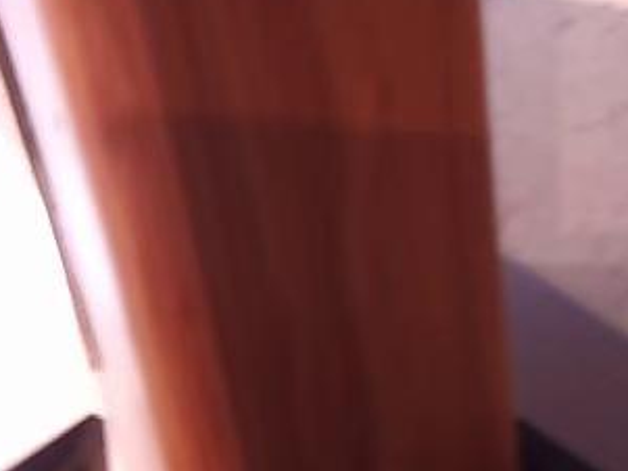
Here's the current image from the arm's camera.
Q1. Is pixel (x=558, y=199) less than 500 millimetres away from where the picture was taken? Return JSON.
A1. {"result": true}

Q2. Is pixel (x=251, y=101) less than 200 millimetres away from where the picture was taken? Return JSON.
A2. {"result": true}

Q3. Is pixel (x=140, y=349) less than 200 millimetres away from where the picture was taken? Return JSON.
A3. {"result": true}

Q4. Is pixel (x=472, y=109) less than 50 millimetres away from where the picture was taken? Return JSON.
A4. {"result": false}

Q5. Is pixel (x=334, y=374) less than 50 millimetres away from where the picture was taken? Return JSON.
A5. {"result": false}

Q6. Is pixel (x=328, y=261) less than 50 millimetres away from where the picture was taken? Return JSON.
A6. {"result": false}

